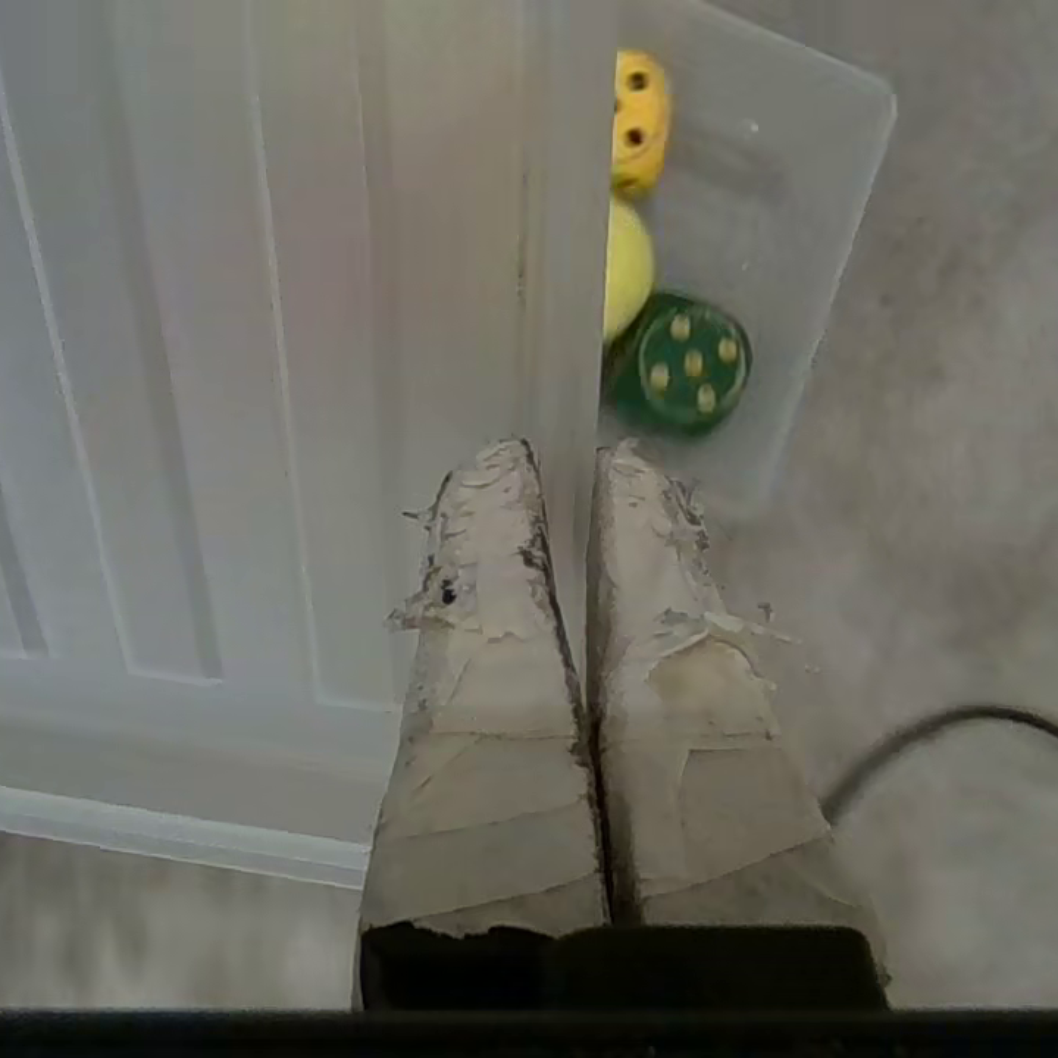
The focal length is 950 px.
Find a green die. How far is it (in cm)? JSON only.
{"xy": [679, 365], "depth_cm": 40.9}
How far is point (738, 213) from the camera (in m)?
0.438
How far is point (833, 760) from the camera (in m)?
0.479
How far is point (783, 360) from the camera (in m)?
0.440
